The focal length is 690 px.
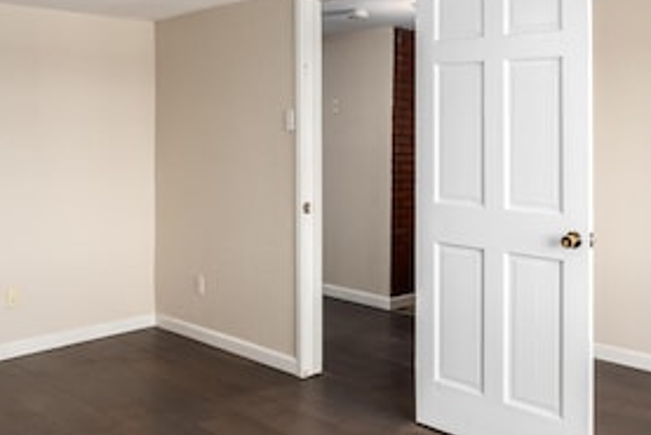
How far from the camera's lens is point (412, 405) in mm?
3744

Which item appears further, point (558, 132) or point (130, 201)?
point (130, 201)

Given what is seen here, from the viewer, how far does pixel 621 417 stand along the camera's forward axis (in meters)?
3.47

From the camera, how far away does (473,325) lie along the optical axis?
3241 mm

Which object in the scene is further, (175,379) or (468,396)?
(175,379)

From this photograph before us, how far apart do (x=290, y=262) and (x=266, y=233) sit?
272 mm

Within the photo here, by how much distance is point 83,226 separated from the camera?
5.02m

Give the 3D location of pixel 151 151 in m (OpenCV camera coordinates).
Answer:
(-1.27, -0.52, 5.29)

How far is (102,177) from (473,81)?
3.01 metres

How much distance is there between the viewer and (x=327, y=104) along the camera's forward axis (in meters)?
6.07

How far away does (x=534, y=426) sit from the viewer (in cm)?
304

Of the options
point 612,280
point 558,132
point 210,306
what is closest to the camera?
point 558,132

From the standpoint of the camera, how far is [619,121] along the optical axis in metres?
4.00

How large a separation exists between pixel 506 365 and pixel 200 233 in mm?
2492

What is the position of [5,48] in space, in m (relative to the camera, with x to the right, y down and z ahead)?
(-2.03, -1.10, 4.54)

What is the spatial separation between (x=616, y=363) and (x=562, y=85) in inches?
85.3

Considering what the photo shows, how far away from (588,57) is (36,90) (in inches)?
141

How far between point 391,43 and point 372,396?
2.83 meters

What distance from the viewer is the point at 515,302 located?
3.05 metres

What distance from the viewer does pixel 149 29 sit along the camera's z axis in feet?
16.9

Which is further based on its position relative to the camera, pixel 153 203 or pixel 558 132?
pixel 153 203

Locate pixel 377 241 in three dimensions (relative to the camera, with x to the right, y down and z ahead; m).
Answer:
(0.44, 0.17, 5.75)

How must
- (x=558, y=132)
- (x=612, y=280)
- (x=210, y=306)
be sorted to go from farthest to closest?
(x=210, y=306) > (x=612, y=280) > (x=558, y=132)
